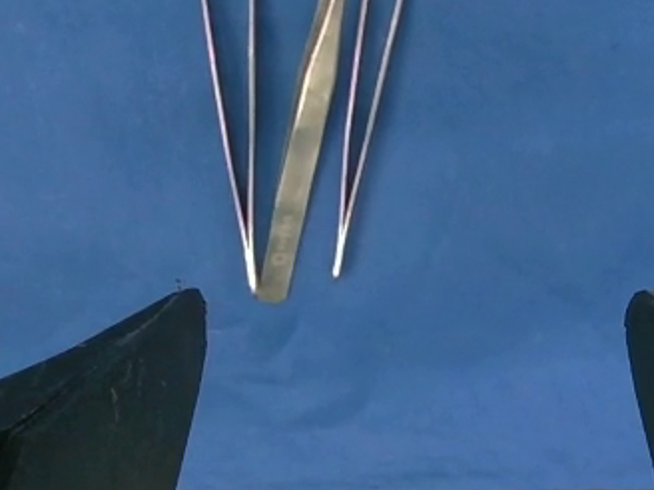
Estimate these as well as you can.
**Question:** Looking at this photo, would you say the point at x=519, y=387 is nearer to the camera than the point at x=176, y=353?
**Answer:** Nope

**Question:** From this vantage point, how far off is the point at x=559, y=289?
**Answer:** The distance from the camera to the point at x=559, y=289 is 25.7 cm.

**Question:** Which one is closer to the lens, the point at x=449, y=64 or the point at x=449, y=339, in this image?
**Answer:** For the point at x=449, y=64 versus the point at x=449, y=339, closer to the camera is the point at x=449, y=64.

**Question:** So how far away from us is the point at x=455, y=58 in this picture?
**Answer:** The depth at the point at x=455, y=58 is 22.9 cm.

